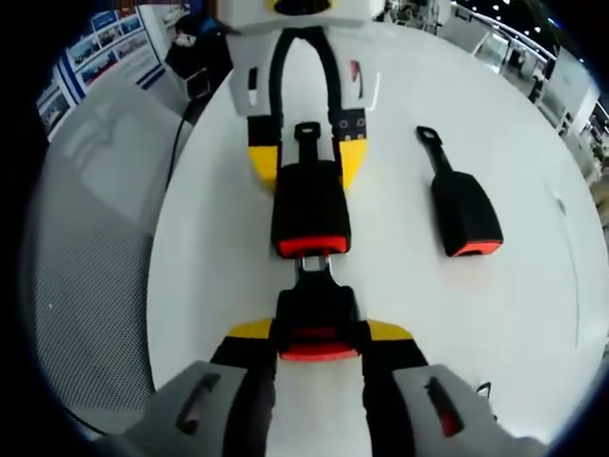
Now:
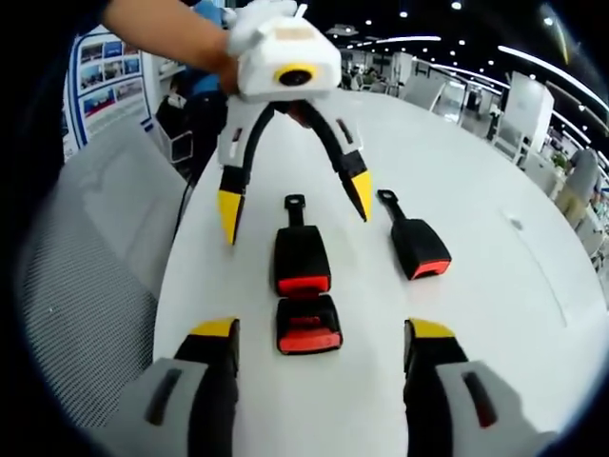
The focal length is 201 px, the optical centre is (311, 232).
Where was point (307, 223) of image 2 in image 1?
[322, 157]
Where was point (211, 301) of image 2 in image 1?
[200, 263]
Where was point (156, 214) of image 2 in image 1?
[148, 163]
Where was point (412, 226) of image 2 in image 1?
[460, 183]
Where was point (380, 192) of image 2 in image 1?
[419, 129]
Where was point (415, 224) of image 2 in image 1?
[464, 181]
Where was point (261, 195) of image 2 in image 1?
hidden
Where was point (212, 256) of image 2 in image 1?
[204, 205]
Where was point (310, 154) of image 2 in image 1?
hidden
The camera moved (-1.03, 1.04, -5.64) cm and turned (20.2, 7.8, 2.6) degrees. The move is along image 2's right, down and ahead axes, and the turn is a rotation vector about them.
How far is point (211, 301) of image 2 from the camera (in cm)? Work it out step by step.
Match in image 1: (200, 263)
Lens distortion: too large to triangulate
Depth by eye ≈ 17.3 cm
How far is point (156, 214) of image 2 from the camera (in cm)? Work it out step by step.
Match in image 1: (148, 163)
Lens distortion: too large to triangulate
Depth by eye ≈ 22.5 cm
